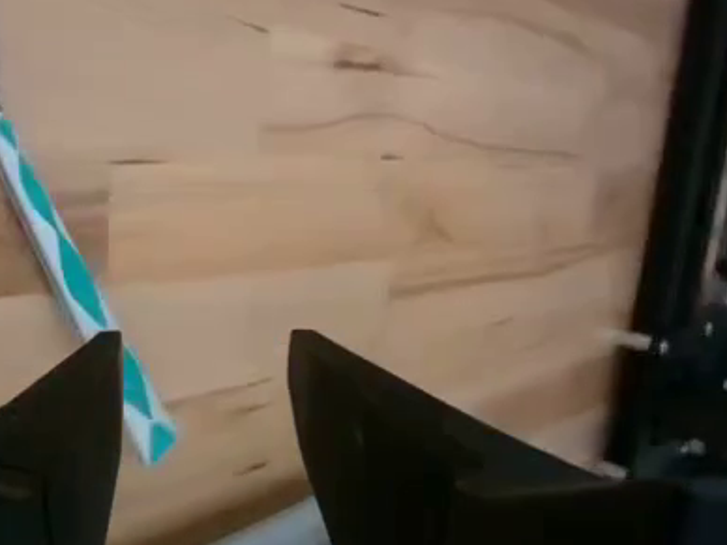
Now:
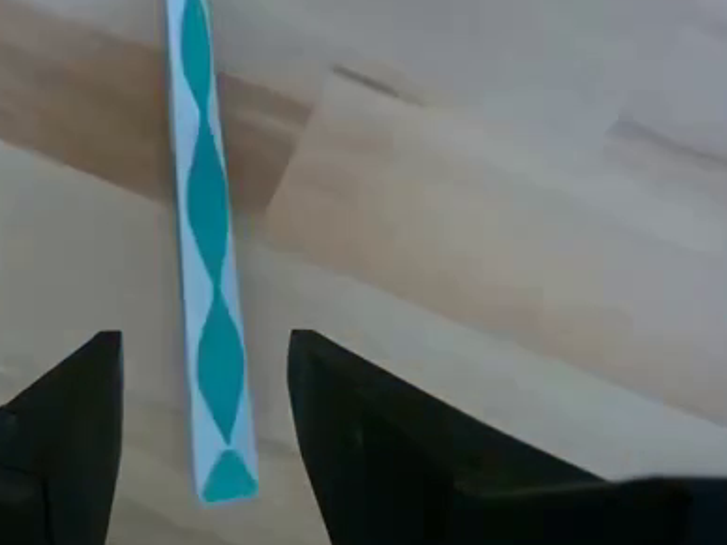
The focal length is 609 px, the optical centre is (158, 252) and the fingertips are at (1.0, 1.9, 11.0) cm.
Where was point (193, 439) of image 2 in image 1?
[126, 423]
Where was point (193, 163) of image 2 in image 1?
[60, 258]
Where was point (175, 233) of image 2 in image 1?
[61, 307]
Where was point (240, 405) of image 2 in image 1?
[147, 393]
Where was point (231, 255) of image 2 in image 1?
[103, 302]
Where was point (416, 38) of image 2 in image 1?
[148, 124]
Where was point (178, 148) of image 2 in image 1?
[47, 253]
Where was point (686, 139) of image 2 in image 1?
[296, 121]
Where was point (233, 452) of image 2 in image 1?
[158, 423]
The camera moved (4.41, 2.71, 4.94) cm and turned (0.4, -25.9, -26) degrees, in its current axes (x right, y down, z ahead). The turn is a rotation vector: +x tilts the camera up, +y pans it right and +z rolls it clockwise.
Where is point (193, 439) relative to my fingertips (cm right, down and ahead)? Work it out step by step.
In image 1: (126, 423)
Lens distortion: small
Without the rotation = (126, 423) rotated by (-0.4, 25.9, 26) degrees = (324, 468)
Parallax in x = 324 - 193 = 131 px
Pixels from centre = 324 - 158 = 166 px
Depth = (focal length * move right - pixels from centre * move ahead) / parallax = (609 * 4.41 - 166 * 4.94) / 131 = (2685.69 - 820.04) / 131 = 1865.65 / 131 = 14.2 cm
Right of the camera = (x - centre x) * depth / focal length = (193 - 158) * 14.2 / 609 = 0.8 cm
Down from the camera = (y - centre y) * depth / focal length = (439 - 252) * 14.2 / 609 = 4.4 cm
From the fingertips = (right, down, depth) - fingertips = (0.8, 4.4, 14.2) - (1.0, 1.9, 11.0) = (-0.2, 2.5, 3.2) cm
Between the fingers? no
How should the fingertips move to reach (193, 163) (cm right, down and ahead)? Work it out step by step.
In image 1: (60, 258)
Lens distortion: small
Without the rotation = (60, 258) rotated by (-0.4, 25.9, 26) degrees = (338, 281)
Parallax in x = 338 - 193 = 145 px
Pixels from centre = 338 - 158 = 180 px
Depth = (focal length * move right - pixels from centre * move ahead) / parallax = (609 * 4.41 - 180 * 4.94) / 145 = (2685.69 - 889.2) / 145 = 1796.49 / 145 = 12.4 cm
Right of the camera = (x - centre x) * depth / focal length = (193 - 158) * 12.4 / 609 = 0.7 cm
Down from the camera = (y - centre y) * depth / focal length = (163 - 252) * 12.4 / 609 = -1.8 cm
From the fingertips = (right, down, depth) - fingertips = (0.7, -1.8, 12.4) - (1.0, 1.9, 11.0) = (-0.3, -3.7, 1.4) cm
Between the fingers? no
